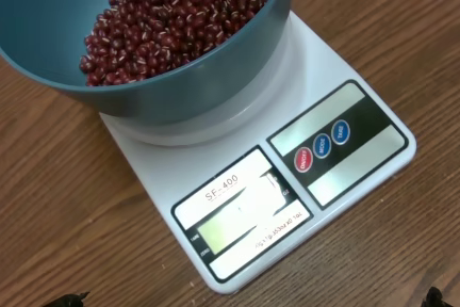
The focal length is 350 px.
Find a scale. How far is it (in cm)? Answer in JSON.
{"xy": [253, 171], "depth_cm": 21.1}
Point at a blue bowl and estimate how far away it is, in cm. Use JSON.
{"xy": [38, 30], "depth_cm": 20.0}
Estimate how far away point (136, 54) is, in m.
0.20
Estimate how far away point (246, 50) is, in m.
0.16
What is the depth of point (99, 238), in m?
0.23
